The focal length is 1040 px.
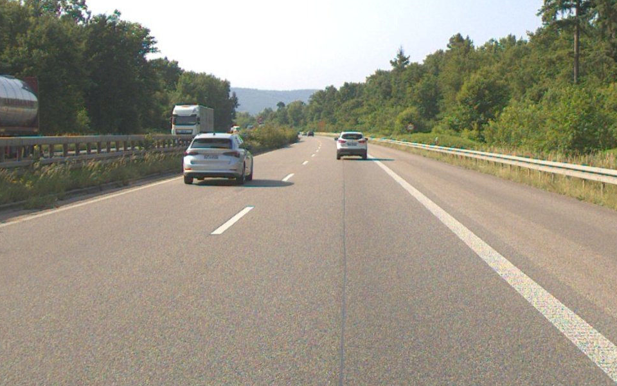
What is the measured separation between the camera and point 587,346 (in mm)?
7782

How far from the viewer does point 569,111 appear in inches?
2096

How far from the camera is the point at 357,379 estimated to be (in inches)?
262

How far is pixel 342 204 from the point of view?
23271 mm

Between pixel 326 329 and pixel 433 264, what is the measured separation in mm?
4561

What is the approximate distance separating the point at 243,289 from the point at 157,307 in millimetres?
1236

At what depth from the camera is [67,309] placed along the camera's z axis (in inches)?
368

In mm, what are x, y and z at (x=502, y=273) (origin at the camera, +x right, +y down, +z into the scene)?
(2216, 878, 11801)

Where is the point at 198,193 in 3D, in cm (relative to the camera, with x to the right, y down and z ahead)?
(-280, 2, 2672)

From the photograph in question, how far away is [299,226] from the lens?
57.8 feet

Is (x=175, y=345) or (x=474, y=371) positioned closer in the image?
(x=474, y=371)

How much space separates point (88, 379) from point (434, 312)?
347cm

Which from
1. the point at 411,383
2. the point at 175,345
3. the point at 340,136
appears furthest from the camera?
the point at 340,136

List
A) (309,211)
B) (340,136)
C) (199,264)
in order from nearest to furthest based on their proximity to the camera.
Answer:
(199,264)
(309,211)
(340,136)

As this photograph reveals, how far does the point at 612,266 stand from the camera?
12416 millimetres

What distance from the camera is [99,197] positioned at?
2554 centimetres

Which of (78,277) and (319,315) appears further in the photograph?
(78,277)

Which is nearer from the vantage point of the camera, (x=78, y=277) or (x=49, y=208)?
(x=78, y=277)

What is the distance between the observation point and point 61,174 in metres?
25.3

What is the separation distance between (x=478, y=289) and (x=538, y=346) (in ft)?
8.78

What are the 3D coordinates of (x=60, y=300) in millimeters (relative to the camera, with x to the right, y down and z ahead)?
(-2324, 957, 10023)

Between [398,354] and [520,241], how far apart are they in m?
8.29

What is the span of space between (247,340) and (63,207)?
49.6 ft
